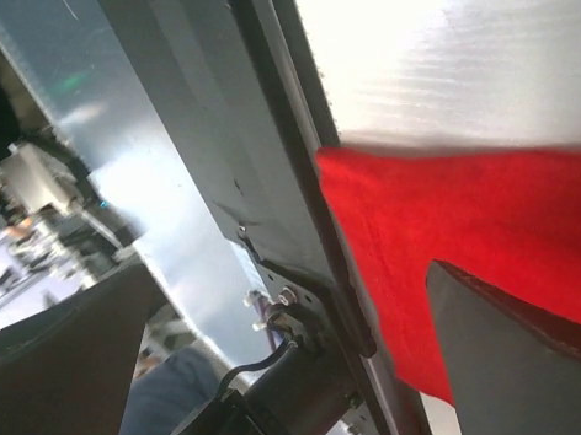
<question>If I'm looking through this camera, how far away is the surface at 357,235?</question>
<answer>22 centimeters</answer>
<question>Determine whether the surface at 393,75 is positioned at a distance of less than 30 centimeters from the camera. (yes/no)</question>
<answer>Yes</answer>
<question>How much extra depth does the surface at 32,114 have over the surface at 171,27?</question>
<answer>61 centimeters</answer>
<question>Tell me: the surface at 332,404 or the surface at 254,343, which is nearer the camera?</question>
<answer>The surface at 332,404</answer>
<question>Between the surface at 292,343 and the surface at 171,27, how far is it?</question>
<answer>24 centimeters</answer>
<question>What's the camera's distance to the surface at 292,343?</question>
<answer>37 centimeters</answer>
